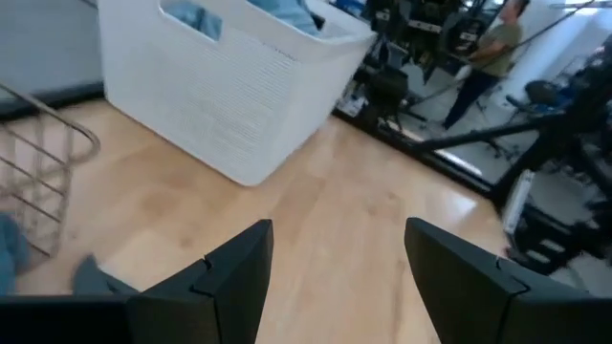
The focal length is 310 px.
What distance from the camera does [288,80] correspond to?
1.053 feet

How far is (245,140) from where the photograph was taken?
0.378 meters

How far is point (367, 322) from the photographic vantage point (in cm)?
33.1

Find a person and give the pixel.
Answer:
(492, 48)

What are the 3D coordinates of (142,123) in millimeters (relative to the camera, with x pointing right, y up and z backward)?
(-235, 73, -435)

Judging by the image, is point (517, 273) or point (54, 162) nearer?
point (517, 273)

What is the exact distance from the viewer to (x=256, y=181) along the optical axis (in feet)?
1.382

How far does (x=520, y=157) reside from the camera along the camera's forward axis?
70.6cm

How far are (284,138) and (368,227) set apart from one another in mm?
187

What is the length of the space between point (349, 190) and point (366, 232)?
9.4cm

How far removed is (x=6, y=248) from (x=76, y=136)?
0.596 ft

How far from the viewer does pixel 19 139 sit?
34.0 centimetres

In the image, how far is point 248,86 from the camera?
34.0 cm

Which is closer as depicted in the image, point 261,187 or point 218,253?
point 218,253

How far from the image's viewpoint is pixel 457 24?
505 millimetres

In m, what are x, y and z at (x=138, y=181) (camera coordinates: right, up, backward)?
(-0.198, -0.007, -0.358)

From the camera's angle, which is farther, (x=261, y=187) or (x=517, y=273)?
(x=261, y=187)

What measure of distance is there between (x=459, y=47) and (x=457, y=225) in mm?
320
